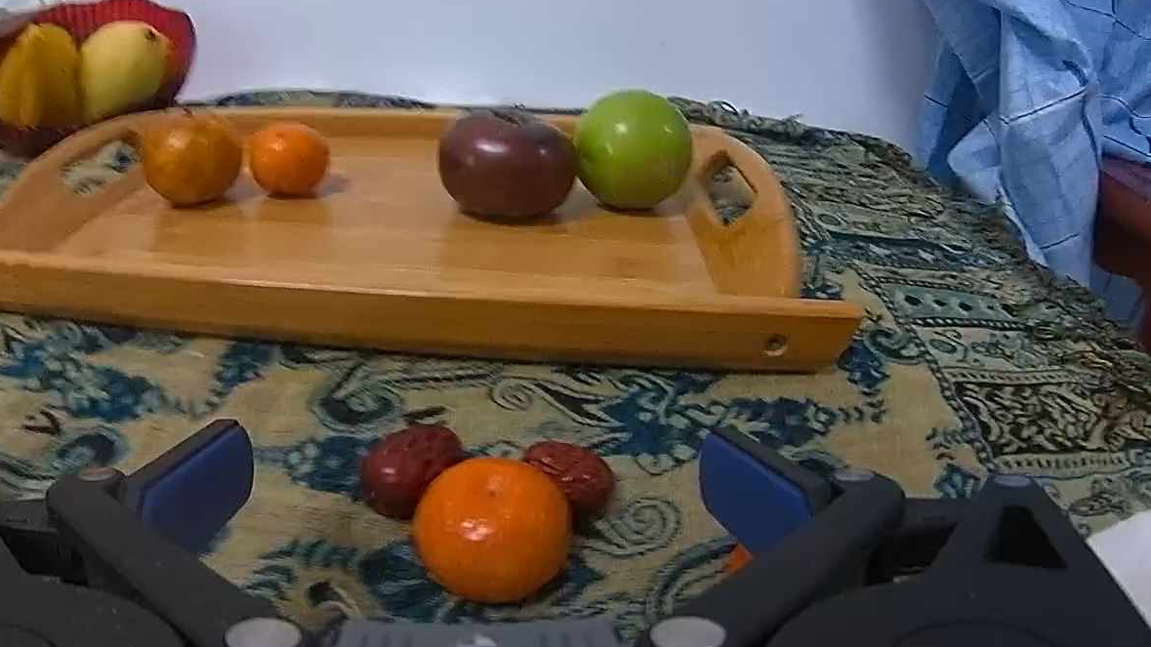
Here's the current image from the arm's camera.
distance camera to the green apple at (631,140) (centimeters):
33
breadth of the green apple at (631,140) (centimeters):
6
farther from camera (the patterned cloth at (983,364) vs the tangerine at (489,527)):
patterned cloth
